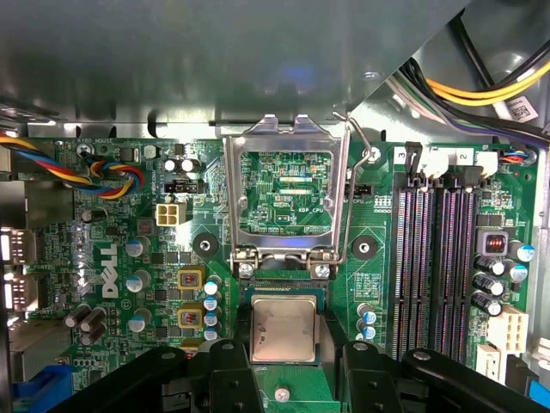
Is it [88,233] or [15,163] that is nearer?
[15,163]

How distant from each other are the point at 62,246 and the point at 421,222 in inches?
6.73

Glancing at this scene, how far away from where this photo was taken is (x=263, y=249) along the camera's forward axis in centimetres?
15.8

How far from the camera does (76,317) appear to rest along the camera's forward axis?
15.6 centimetres

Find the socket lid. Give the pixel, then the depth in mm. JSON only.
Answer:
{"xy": [230, 194], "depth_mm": 149}

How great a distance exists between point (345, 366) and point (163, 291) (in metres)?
0.095

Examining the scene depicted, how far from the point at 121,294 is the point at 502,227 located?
18.6 centimetres

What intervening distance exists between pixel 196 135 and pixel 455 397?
0.467ft

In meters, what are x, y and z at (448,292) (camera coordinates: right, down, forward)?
(0.082, 0.037, 0.158)

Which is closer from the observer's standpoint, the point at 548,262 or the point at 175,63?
the point at 175,63

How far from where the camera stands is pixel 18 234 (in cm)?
15.5

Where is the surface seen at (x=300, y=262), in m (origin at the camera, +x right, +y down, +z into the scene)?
(0.013, 0.023, 0.160)

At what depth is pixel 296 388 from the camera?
0.168m

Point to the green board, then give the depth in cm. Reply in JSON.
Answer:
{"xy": [378, 285], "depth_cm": 16.3}

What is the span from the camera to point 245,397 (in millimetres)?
78

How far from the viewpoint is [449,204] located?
154mm

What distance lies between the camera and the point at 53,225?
0.531 feet

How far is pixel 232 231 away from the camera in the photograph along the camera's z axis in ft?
0.505
